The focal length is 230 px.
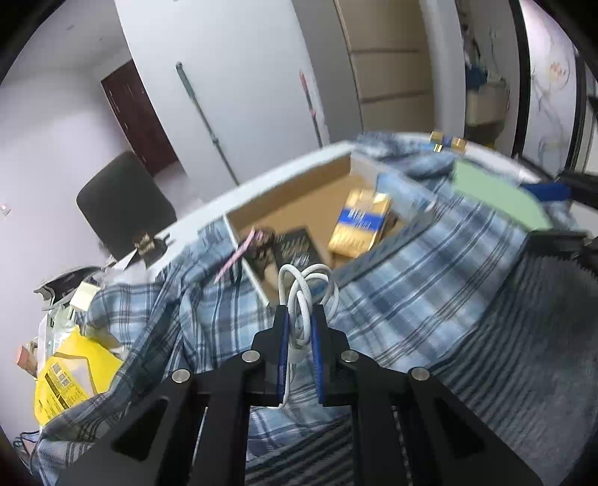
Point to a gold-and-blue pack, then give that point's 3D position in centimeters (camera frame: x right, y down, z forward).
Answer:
[360,222], at (7.3, -3.5, 26.3)

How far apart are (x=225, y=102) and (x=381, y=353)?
1380 millimetres

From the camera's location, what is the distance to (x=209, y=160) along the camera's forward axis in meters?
1.251

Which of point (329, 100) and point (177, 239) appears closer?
point (177, 239)

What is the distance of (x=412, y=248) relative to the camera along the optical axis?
0.851 feet

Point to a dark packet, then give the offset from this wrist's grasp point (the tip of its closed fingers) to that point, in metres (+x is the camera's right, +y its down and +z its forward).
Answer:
(297,246), offset (-0.002, -0.041, 0.118)

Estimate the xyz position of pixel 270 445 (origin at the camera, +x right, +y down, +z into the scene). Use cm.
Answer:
(-2.5, 16.7, 14.6)

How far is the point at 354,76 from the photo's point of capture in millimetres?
787

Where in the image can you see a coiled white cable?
(304, 289)

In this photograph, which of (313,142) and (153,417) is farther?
(313,142)

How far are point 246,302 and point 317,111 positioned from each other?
1.428 metres

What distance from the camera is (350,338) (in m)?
0.208

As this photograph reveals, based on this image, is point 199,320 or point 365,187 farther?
point 365,187

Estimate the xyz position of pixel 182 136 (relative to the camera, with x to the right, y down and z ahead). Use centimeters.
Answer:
(-68.0, -67.5, 108.7)

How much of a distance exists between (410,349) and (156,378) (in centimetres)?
26.0

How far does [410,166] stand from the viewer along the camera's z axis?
13.17 inches

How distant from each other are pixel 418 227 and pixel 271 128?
50.59 inches

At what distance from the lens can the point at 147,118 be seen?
101.57 inches

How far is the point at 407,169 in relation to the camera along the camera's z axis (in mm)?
336

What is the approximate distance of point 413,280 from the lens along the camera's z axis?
23.0 cm
